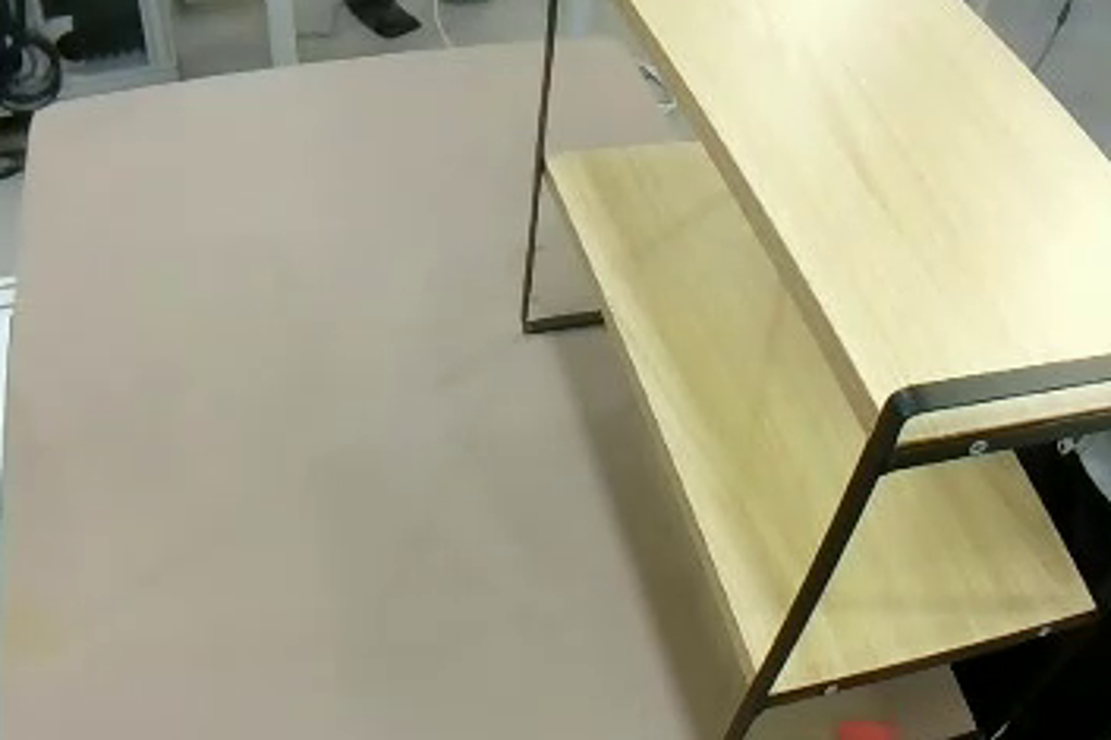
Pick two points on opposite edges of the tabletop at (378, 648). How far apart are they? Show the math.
Real size ≈ 41.7 cm
Edges: (0, 708), (653, 605)
Size in pixels = √((653 - 0)² + (708 - 605)²) = 661 px
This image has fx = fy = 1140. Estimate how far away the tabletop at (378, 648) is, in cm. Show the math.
Distance = focal length × real size / size in pixels = 1140 × 41.7 / 661 = 71.9 cm
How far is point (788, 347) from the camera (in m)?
0.626
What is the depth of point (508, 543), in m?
0.739
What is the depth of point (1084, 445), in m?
0.770
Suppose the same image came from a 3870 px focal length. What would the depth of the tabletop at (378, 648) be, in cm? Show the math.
Distance = focal length × real size / size in pixels = 3870 × 41.7 / 661 = 244.1 cm
